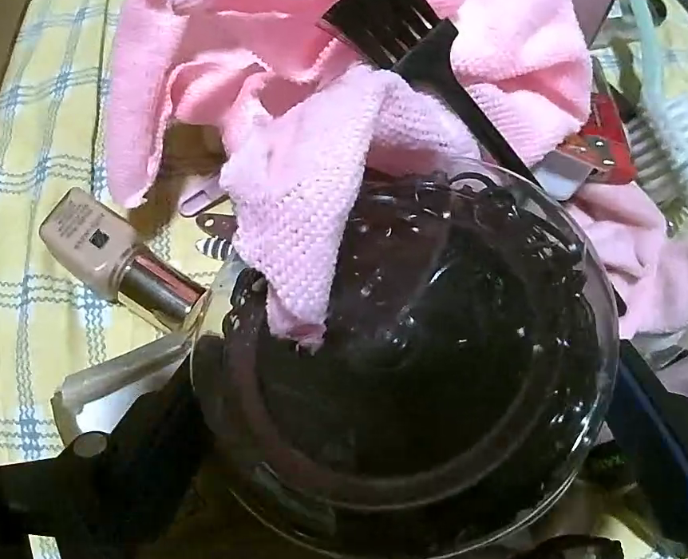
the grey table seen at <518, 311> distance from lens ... no grey table visible
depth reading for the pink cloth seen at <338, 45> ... 4.2 inches
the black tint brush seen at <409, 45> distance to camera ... 4.2 inches
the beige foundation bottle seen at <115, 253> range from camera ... 5.5 inches
